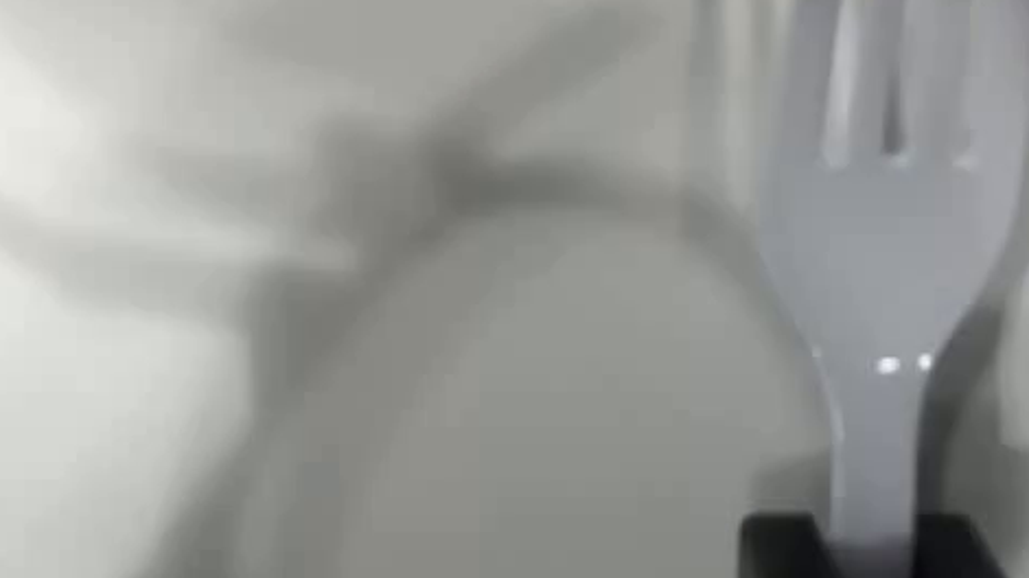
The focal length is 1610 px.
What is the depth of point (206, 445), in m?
0.186
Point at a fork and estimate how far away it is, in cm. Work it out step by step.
Location: (885, 217)
Opposite edges: (759, 208), (1003, 251)
Size in pixels = √((1003 - 759)² + (251 - 208)²) = 248 px
Actual size ≈ 2.6 cm
Distance = focal length · actual size / size in pixels = 1610 · 2.6 / 248 = 16.9 cm
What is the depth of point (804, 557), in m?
0.158
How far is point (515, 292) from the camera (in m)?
0.181
